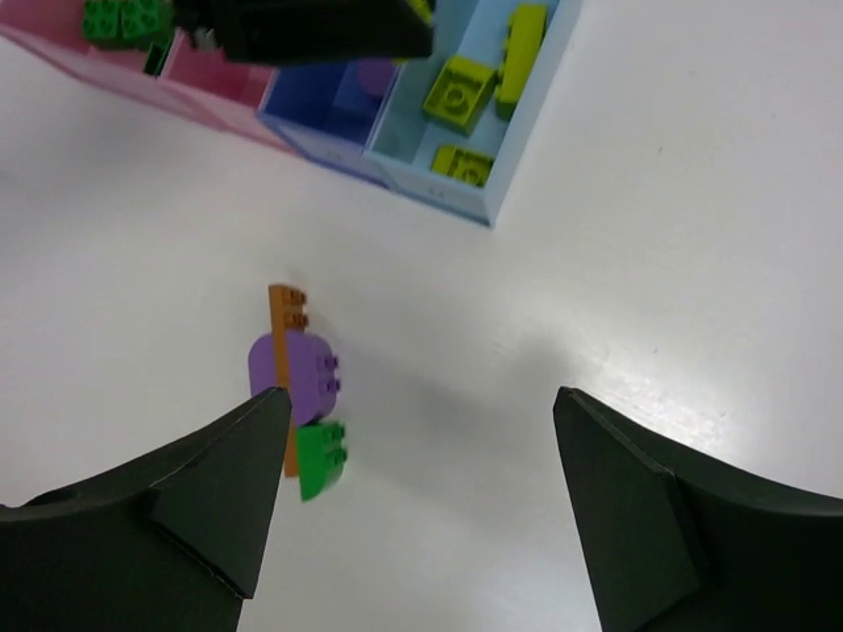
### Roughly how long would you say the purple lego at pixel <314, 385> is? I need it in cm. Roughly is fine. Return JSON.
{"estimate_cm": 5}

### Before I do anything, I need to know how wide the purple lego at pixel <314, 385> is. I need it in cm. Roughly is fine. Return JSON.
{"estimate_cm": 3}

### From this photo, how wide is the green brick at pixel <323, 454>? I need it in cm. Roughly is fine. Return JSON.
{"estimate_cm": 3}

### Would you mind estimating how wide the yellow-green lego at pixel <464, 86> is? I need it in cm. Roughly is fine. Return JSON.
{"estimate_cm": 4}

### Range to the purple lego at pixel <314, 385>? I need it in cm. Roughly is fine. Return JSON.
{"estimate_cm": 34}

